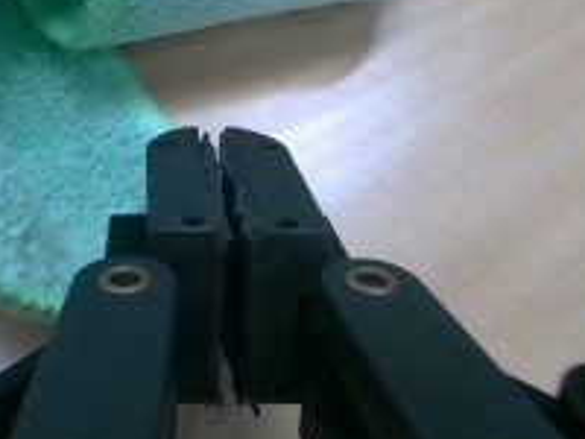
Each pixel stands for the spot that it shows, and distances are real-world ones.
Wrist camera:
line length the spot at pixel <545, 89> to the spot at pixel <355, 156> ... 2 inches
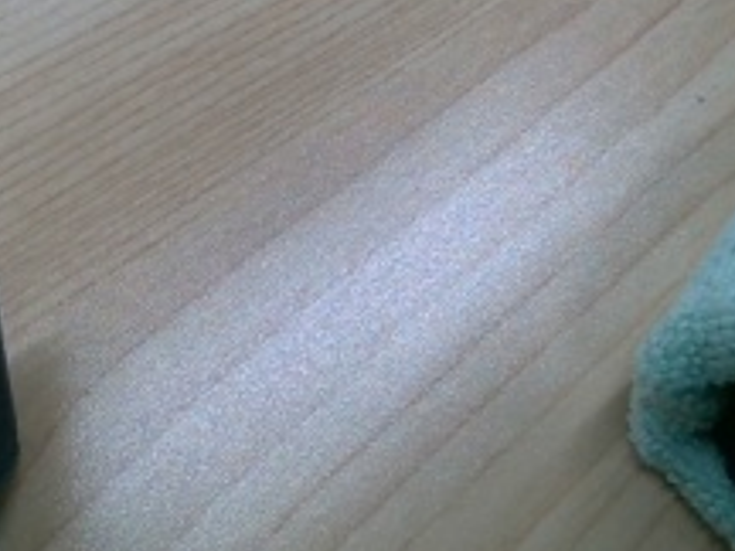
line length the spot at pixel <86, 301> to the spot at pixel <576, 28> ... 4 inches
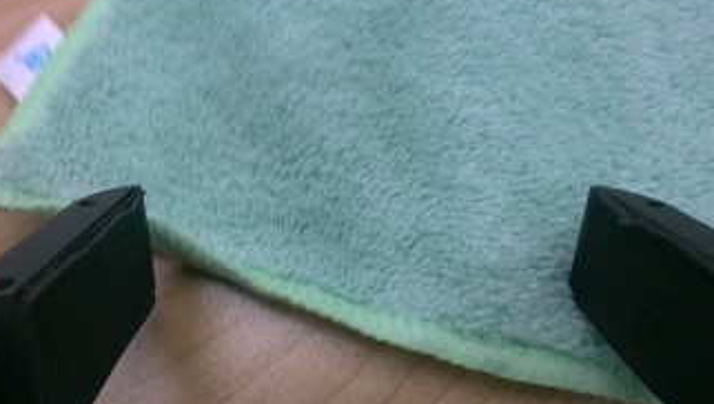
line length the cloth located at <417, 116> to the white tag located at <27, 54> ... 4 inches
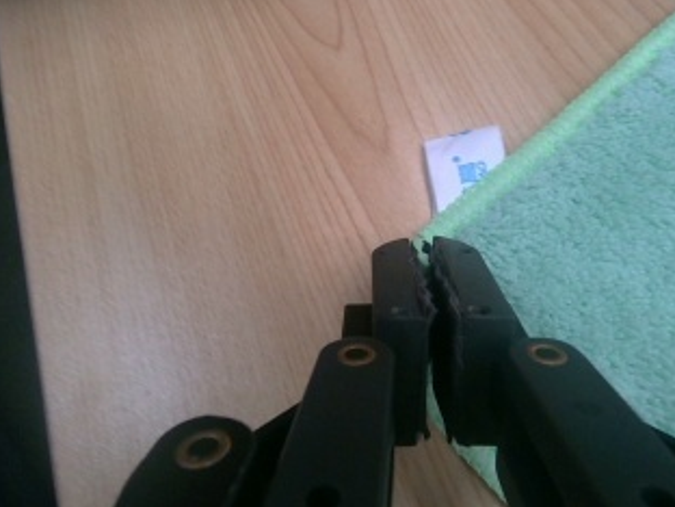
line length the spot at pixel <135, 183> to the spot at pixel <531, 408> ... 5 inches
